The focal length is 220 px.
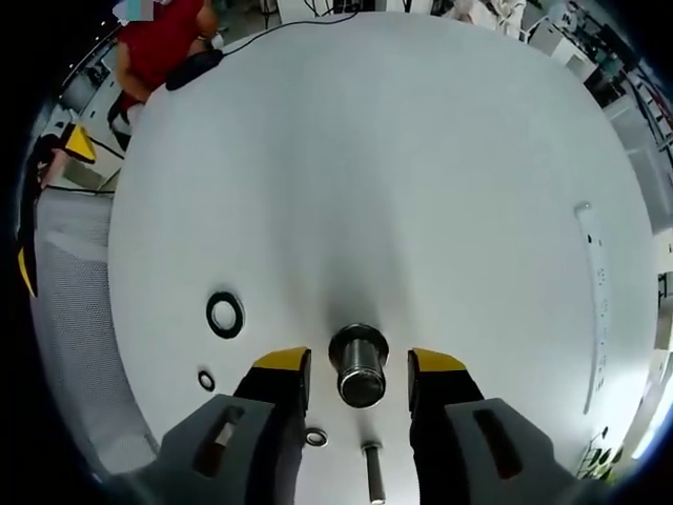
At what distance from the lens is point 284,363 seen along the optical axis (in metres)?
0.09

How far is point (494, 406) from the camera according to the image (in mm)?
51

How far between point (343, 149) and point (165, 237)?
18.0 centimetres

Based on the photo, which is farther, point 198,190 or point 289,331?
point 198,190

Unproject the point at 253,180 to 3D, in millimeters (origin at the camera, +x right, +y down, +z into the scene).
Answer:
(-74, -61, 162)

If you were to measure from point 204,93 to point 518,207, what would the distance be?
0.39m

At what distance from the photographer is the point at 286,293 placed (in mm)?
147

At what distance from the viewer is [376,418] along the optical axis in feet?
0.43

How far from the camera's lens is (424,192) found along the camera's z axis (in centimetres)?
15.5

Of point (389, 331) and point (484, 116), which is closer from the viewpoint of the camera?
point (389, 331)

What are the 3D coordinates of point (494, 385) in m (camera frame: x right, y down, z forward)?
(0.120, 0.105, 0.129)

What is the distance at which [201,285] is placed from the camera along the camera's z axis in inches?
5.93

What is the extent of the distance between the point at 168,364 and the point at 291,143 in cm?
23.1

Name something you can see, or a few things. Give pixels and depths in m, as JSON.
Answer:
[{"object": "bolt", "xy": [360, 363], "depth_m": 0.088}]

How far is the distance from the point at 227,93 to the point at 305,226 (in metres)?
0.21

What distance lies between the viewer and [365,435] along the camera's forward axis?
128 mm

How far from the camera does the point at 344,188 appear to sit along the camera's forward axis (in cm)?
15.7
